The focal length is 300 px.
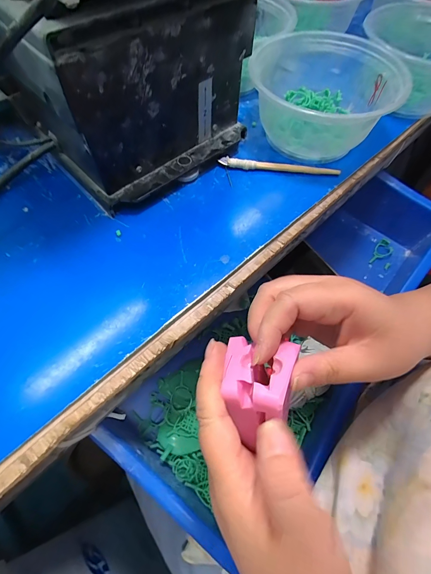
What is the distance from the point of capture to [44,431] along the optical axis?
0.178 m

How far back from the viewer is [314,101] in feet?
0.993

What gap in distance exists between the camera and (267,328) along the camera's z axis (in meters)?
0.173

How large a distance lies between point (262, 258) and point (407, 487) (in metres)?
0.176

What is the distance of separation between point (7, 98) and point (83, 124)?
13.2cm

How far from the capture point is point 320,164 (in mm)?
295

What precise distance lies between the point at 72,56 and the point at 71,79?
0.011 meters

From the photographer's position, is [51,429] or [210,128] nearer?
[51,429]

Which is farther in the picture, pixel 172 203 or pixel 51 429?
pixel 172 203

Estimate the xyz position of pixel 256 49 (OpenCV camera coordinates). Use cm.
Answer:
(3.8, -22.1, 28.3)

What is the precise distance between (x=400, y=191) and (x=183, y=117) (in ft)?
0.939

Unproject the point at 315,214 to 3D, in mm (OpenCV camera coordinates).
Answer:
(89, -65, 269)

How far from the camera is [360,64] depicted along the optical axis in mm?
295

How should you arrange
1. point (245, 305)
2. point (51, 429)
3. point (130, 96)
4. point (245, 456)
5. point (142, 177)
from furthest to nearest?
1. point (245, 305)
2. point (142, 177)
3. point (130, 96)
4. point (51, 429)
5. point (245, 456)

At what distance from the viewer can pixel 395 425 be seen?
0.717ft

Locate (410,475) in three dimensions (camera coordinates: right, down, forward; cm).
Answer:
(11.9, 11.5, 18.0)

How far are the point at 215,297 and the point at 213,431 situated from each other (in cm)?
9.9

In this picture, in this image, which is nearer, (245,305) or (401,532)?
(401,532)

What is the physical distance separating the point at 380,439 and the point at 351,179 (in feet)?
0.750

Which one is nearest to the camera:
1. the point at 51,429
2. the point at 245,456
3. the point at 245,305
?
the point at 245,456

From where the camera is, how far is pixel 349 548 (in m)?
0.201

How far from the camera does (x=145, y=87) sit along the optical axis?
20.1cm

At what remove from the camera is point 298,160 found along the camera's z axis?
29.3 cm
